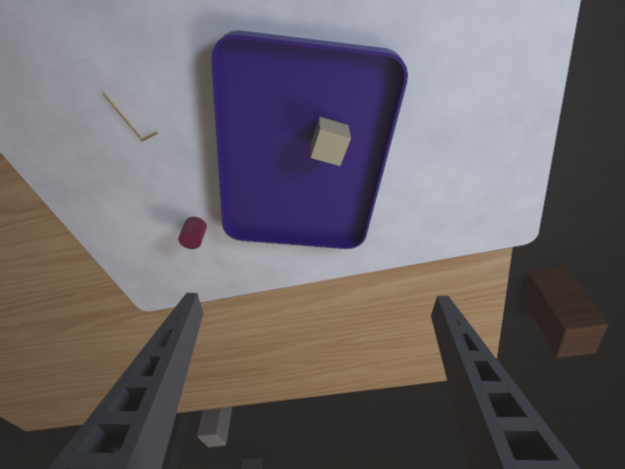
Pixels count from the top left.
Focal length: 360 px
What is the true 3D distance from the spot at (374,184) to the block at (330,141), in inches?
3.4 in
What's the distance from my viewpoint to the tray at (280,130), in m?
0.356 m
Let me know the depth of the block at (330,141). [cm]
33.2 cm
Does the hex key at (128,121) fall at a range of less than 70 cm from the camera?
yes
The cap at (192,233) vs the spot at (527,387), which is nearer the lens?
the cap at (192,233)
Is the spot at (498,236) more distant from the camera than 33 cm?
yes
